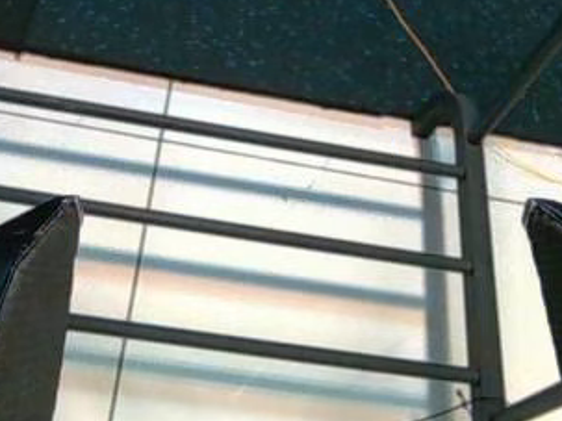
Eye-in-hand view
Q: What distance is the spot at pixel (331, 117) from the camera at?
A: 89.5 centimetres
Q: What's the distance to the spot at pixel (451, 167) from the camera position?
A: 83.7 centimetres
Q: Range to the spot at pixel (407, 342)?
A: 80.5 centimetres
